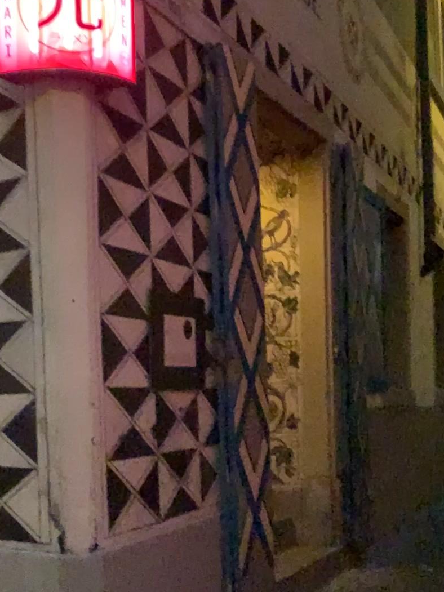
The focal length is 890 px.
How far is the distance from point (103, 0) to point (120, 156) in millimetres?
581

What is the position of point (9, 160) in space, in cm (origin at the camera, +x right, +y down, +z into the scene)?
(-81, -52, 337)

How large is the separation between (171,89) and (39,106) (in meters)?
0.80

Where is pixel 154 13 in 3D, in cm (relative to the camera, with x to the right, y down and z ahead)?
(-29, -120, 379)

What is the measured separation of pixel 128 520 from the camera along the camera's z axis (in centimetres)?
335

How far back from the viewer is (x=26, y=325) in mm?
3186

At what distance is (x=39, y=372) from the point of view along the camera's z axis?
316cm

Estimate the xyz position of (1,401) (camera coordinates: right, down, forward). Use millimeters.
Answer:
(-826, 397, 3298)

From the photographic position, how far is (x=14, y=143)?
3.38 m

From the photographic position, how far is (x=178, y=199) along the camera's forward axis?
3.85 metres

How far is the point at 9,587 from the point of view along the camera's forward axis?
317 cm

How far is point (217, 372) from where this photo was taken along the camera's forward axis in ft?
13.4

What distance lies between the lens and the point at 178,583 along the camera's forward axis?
3.61 meters

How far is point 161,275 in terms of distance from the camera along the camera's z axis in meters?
3.68
